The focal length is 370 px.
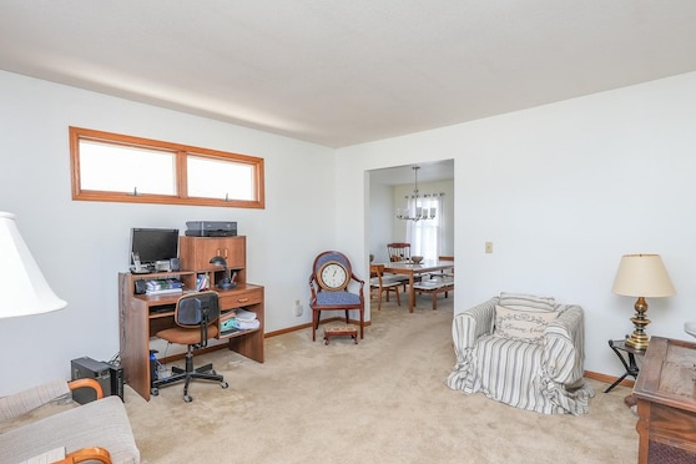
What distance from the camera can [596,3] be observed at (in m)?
2.05

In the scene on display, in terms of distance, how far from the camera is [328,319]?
5.36 m

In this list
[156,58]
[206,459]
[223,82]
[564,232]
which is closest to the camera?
[206,459]

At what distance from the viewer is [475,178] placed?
13.5 feet

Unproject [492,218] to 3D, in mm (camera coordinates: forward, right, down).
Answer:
(4010, 1511, -132)

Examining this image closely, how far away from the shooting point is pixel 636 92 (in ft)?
10.5

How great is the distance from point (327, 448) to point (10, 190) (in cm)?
299

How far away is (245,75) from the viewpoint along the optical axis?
285cm

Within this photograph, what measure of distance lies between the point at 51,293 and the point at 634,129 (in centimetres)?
399

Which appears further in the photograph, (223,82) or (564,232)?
(564,232)

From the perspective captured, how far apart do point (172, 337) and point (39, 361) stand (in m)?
1.06

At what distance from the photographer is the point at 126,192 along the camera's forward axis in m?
3.42

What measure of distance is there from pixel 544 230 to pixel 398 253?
221 inches

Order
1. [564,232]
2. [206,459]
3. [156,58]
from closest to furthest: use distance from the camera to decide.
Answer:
[206,459] < [156,58] < [564,232]

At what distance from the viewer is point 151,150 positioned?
11.9 feet

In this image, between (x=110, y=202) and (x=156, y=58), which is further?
(x=110, y=202)

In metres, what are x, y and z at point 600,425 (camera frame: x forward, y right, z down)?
(2.55, 1.70, 1.31)

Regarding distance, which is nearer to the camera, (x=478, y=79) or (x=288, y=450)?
(x=288, y=450)

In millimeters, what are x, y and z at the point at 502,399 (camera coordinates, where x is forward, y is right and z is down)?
(2902, 1190, 1306)

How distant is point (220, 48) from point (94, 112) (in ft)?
5.17

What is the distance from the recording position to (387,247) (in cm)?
941

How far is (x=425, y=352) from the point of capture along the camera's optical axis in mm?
4068

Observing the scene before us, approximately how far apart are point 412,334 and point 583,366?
74.9 inches
